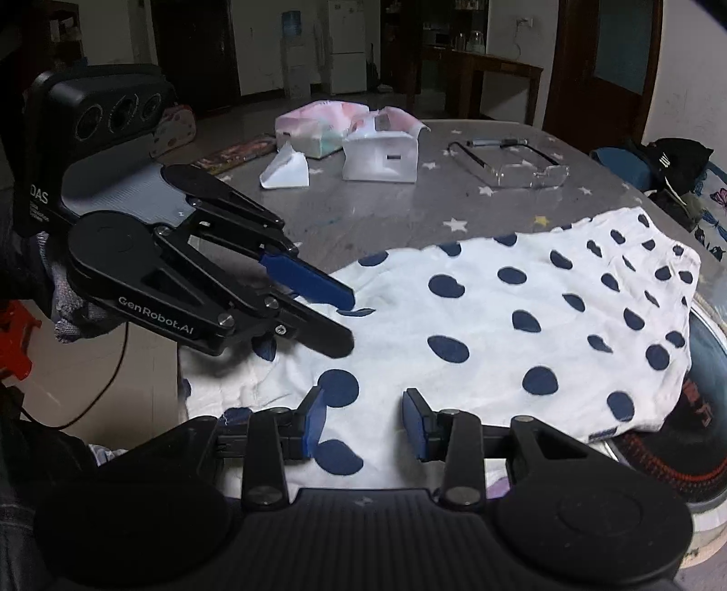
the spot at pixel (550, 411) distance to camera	0.160 metres
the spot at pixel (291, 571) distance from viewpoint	0.038 metres
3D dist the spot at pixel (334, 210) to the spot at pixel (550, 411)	0.268 metres
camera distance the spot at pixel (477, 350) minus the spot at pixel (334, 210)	-0.145 metres
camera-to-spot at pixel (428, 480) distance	0.135 metres
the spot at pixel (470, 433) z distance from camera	0.085 metres
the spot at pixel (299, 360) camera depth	0.176 metres
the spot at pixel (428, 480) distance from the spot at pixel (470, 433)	0.065 metres
